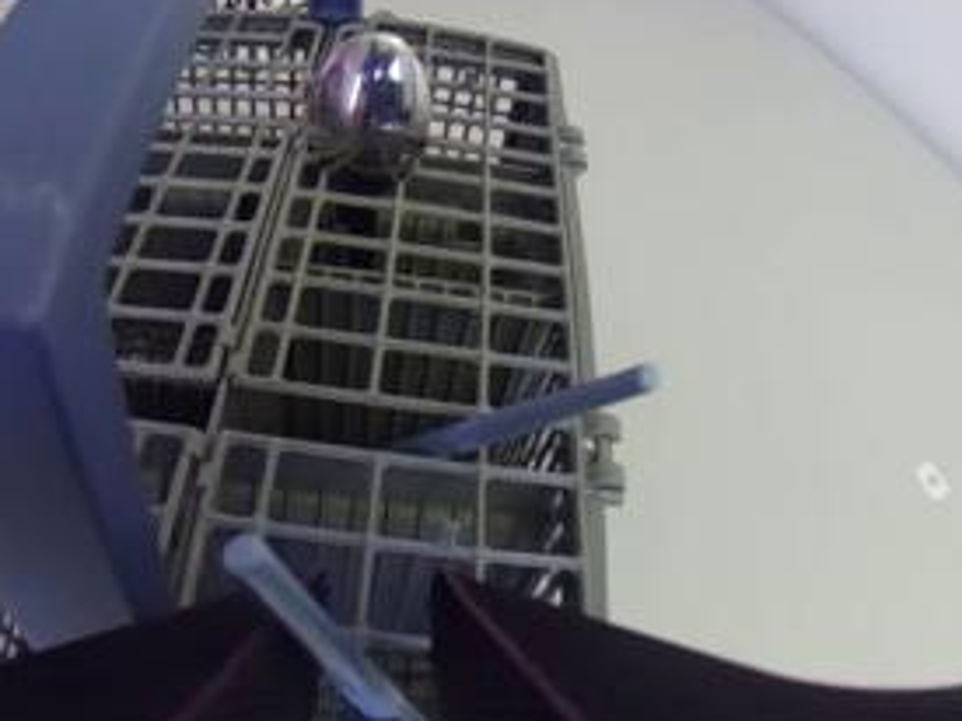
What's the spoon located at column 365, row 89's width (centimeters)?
3.0 centimetres.
